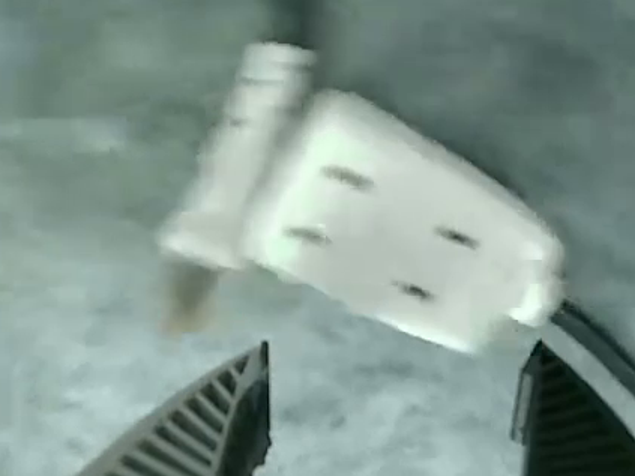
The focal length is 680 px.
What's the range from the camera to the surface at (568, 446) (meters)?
It's 0.093 meters away.
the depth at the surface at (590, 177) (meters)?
0.131 meters.
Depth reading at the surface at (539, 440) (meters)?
I'd say 0.095 meters.
